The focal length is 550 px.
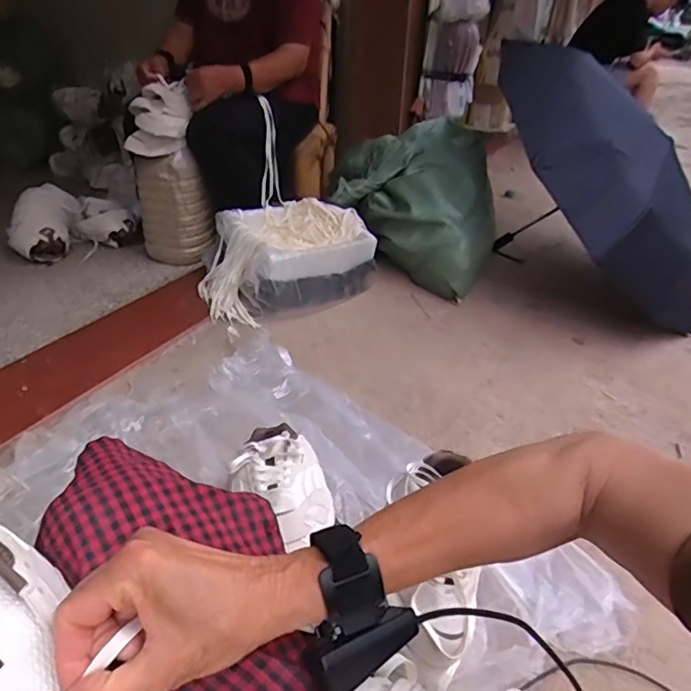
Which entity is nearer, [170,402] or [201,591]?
[201,591]

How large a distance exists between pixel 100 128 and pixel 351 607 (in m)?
2.206

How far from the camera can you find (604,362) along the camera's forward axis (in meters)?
1.395

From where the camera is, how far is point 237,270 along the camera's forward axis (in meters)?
1.290

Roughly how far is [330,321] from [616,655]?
0.864 metres

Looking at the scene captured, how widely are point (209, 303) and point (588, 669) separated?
1034mm

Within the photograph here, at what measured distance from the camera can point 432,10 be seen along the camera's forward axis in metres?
1.652

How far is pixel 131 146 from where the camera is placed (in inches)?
51.45

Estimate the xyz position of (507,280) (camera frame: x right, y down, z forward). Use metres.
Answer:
(0.490, -0.196, 1.668)

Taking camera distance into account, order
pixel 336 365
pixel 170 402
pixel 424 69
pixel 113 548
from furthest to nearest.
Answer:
pixel 424 69 → pixel 336 365 → pixel 170 402 → pixel 113 548

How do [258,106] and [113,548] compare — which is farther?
[258,106]

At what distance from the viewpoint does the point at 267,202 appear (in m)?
1.471

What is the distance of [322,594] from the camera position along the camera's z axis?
0.314 metres

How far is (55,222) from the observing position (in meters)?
1.496

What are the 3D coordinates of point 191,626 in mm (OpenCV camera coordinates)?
(-81, 149, 291)

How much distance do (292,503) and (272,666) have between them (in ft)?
1.351

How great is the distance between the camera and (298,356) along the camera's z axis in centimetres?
130.3

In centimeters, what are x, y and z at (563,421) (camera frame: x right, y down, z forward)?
(47.6, 16.5, 121.1)

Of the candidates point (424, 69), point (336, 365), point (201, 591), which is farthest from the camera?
point (424, 69)

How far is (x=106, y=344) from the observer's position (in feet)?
3.897

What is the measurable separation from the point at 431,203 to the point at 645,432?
73.6 centimetres

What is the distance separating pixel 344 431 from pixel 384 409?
16.0 centimetres
